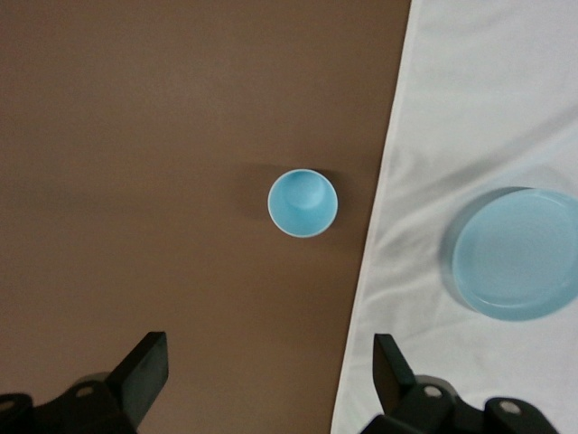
> Pushing the blue plate at [516, 254] rightward: does that bring it nearer the image centre?
(A) yes
(B) no
B
> Which way should the blue plate at [516, 254] slide to get farther from the centre of the photo, right or left?
(A) right
(B) left
A
